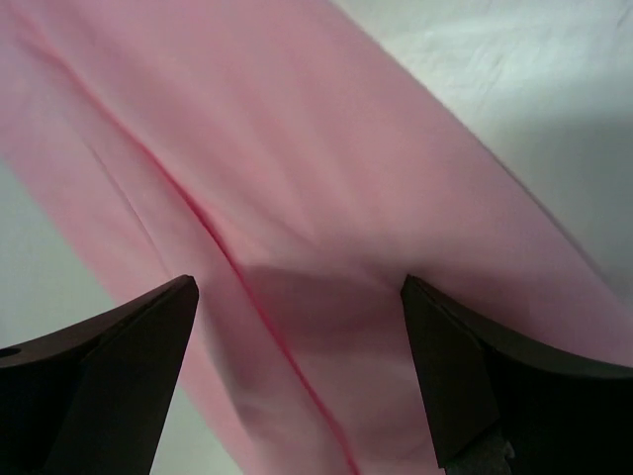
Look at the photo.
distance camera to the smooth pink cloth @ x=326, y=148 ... 14.5 centimetres
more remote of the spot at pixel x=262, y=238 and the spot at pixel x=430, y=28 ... the spot at pixel x=262, y=238
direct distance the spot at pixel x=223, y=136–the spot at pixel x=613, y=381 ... 15.6 centimetres
